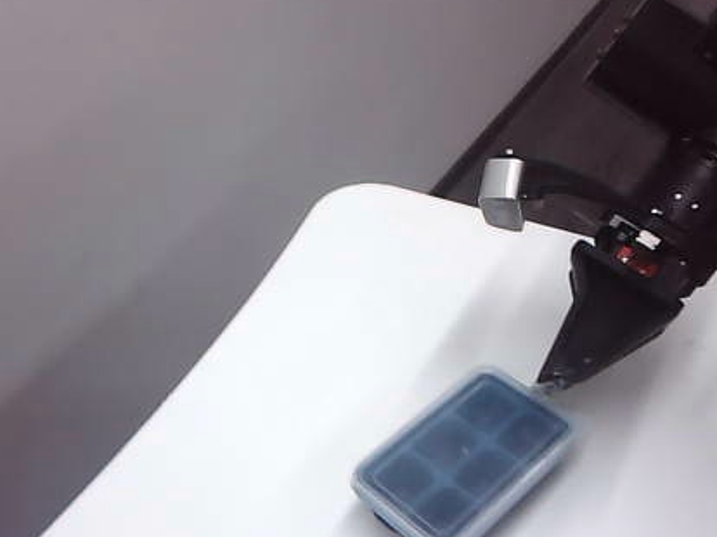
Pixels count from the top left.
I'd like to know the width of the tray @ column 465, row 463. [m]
Somewhere near 0.07 m.
